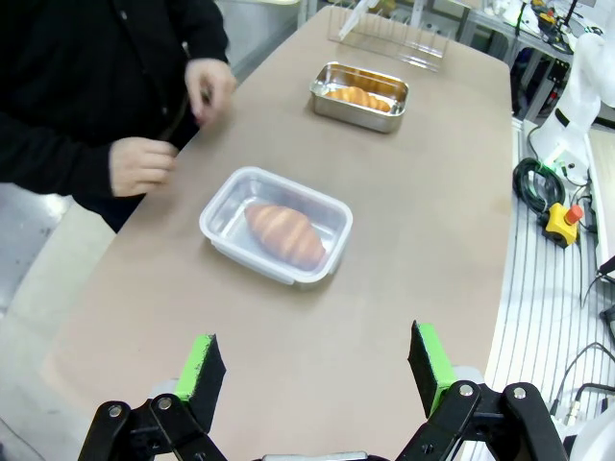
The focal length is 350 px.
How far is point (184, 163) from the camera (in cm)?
58.6
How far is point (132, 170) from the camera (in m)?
0.441
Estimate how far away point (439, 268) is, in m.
0.505
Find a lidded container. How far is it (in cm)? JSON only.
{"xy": [277, 222], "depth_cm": 48.0}
